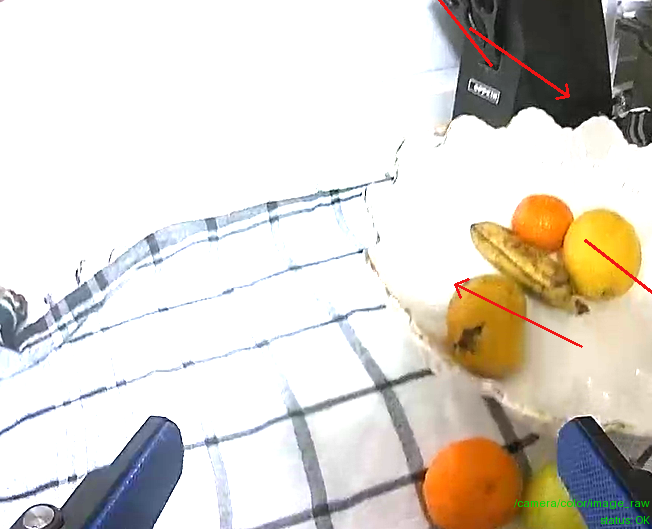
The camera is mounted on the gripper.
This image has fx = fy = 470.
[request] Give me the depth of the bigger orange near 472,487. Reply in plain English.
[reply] In camera coordinates, the bigger orange near 472,487 has a depth of 0.181 meters.
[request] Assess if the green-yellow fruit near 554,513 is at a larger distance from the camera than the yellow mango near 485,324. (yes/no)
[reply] No
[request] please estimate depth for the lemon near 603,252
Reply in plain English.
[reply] The distance between the lens and the lemon near 603,252 is 0.250 meters.
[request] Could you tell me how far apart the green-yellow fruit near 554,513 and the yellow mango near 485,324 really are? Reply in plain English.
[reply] The distance of the green-yellow fruit near 554,513 from the yellow mango near 485,324 is about 0.101 meters.
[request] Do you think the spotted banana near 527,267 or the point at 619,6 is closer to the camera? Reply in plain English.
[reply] In the comparison between the spotted banana near 527,267 and the point at 619,6, the closer to the camera is the spotted banana near 527,267.
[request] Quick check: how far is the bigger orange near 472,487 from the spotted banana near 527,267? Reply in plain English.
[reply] The bigger orange near 472,487 and the spotted banana near 527,267 sit about 0.148 meters from each other.
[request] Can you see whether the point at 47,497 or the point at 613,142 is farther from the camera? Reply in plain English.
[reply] Of the point at 47,497 and the point at 613,142, the one farther from the camera is the point at 613,142.
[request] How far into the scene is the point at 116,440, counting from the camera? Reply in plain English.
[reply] The distance between the lens and the point at 116,440 is 0.266 meters.
